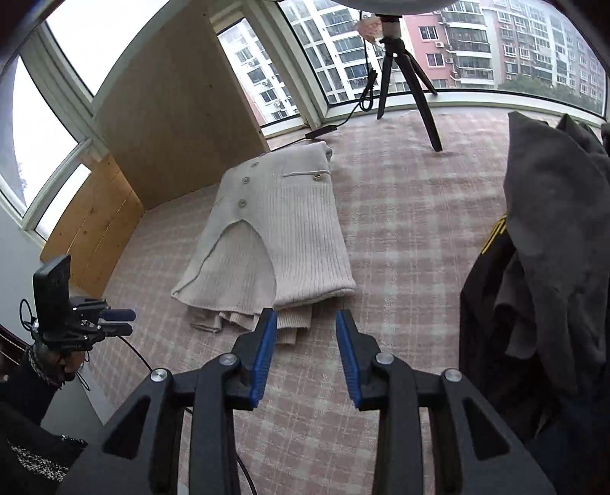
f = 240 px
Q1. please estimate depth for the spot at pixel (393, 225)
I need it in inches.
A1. 10.6 in.

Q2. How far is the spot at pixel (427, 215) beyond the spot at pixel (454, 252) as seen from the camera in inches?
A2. 1.5 in.

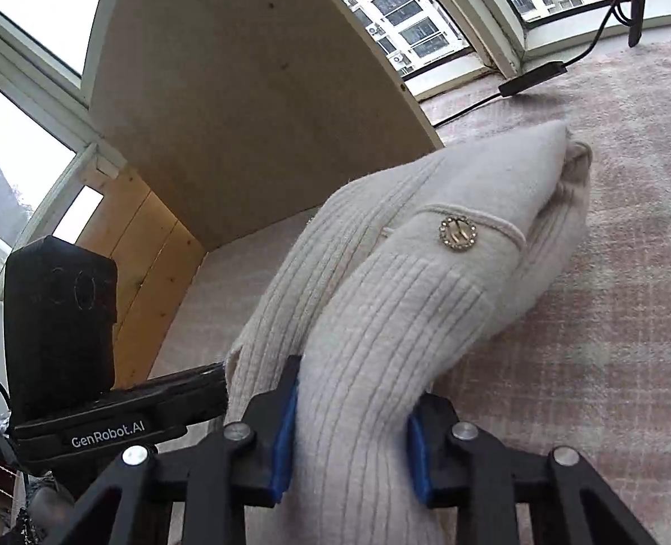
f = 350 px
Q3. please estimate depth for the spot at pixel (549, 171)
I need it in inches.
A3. 4.3 in.

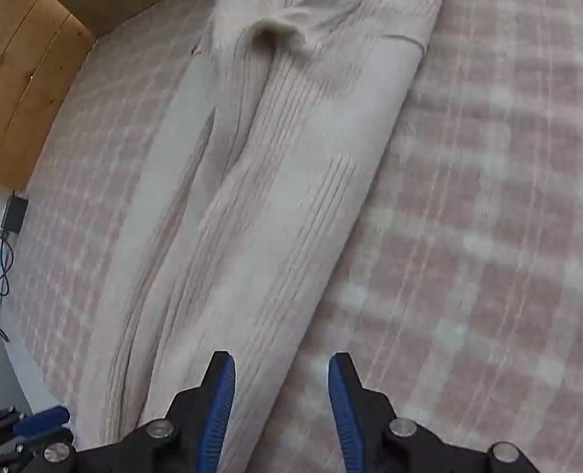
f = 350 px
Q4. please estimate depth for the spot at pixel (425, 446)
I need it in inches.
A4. 2.5 in.

